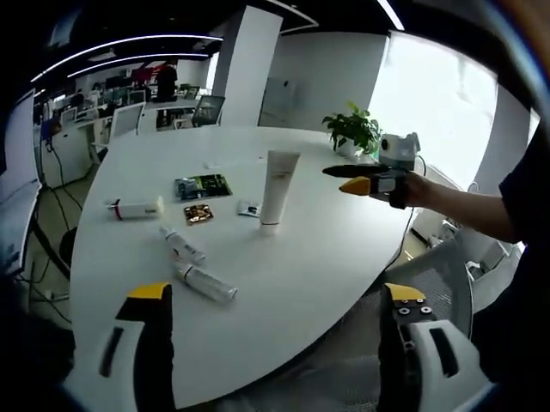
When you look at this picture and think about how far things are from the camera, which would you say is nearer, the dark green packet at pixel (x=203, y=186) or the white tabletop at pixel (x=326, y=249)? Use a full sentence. In this photo, of the dark green packet at pixel (x=203, y=186) and the white tabletop at pixel (x=326, y=249), the one closer to the camera is the white tabletop.
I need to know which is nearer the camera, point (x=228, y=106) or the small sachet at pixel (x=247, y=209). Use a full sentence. Between point (x=228, y=106) and the small sachet at pixel (x=247, y=209), the one that comes first in depth is the small sachet at pixel (x=247, y=209).
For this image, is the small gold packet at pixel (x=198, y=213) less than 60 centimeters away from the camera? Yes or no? yes
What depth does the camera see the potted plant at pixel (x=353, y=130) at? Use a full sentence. The potted plant at pixel (x=353, y=130) has a depth from the camera of 94.0 centimeters.
